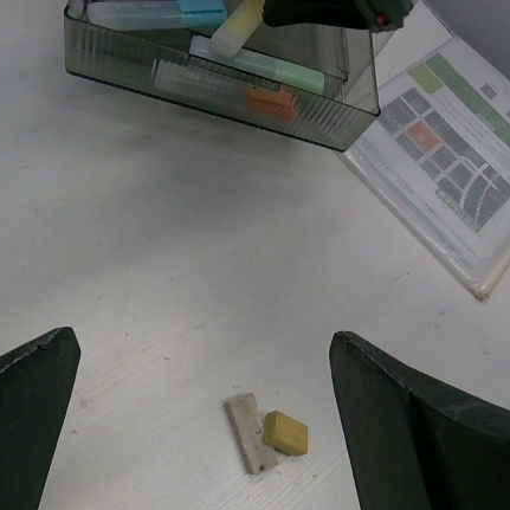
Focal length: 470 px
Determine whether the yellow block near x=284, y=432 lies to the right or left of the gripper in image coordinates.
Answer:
Right
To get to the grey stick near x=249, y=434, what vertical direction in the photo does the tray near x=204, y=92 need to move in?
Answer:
Down
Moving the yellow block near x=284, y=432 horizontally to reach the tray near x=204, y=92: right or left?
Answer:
Left
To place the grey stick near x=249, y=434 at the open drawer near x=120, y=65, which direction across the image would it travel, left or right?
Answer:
Left
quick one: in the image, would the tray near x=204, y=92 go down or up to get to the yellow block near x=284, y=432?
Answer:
Down
